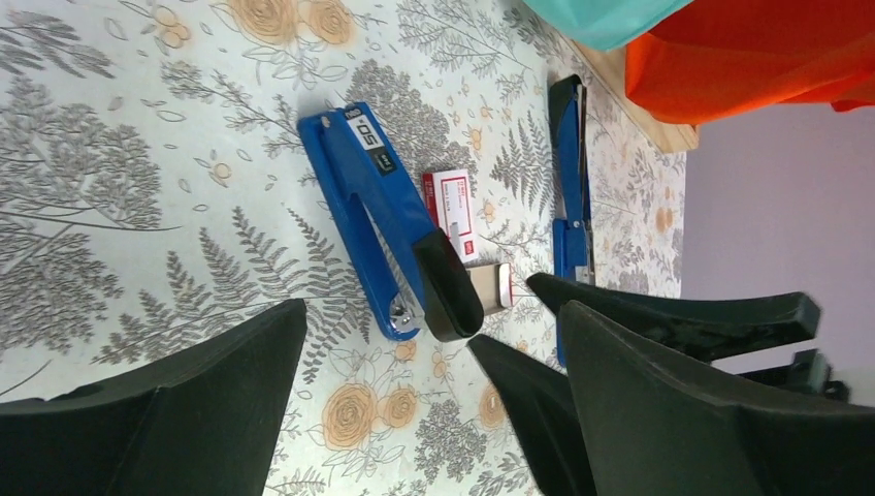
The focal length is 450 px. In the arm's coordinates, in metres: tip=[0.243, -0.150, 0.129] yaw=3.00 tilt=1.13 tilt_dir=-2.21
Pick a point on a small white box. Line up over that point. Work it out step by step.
Small white box: at (445, 185)
Where the gripper would land: (271, 294)
Gap right in the picture ≈ 0.118 m
Gap up in the picture ≈ 0.073 m
Picture right, in the arm's axes = (cos(yaw), sin(yaw)) = (cos(3.00), sin(3.00)) = (-0.990, 0.141)
Picture up, in the arm's axes = (-sin(yaw), cos(yaw)) = (-0.141, -0.990)
Move = gap right × picture right + gap up × picture up = 0.118 × (-0.990, 0.141) + 0.073 × (-0.141, -0.990) = (-0.127, -0.056) m
Goal = tip + move = (0.243, -0.150) + (-0.127, -0.056) = (0.116, -0.206) m
Length of the move = √((-0.127)² + (-0.056)²) = 0.139 m
Already lined up (within 0.02 m)? 0.139 ≥ 0.02, so no
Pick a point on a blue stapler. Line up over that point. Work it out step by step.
Blue stapler: at (566, 95)
Where the gripper would land: (271, 294)
Gap right in the picture ≈ 0.275 m
Gap up in the picture ≈ 0.182 m
Picture right, in the arm's axes = (cos(yaw), sin(yaw)) = (cos(3.00), sin(3.00)) = (-0.990, 0.141)
Picture up, in the arm's axes = (-sin(yaw), cos(yaw)) = (-0.141, -0.990)
Move = gap right × picture right + gap up × picture up = 0.275 × (-0.990, 0.141) + 0.182 × (-0.141, -0.990) = (-0.298, -0.141) m
Goal = tip + move = (0.243, -0.150) + (-0.298, -0.141) = (-0.055, -0.291) m
Length of the move = √((-0.298)² + (-0.141)²) = 0.330 m
Already lined up (within 0.02 m)? 0.330 ≥ 0.02, so no
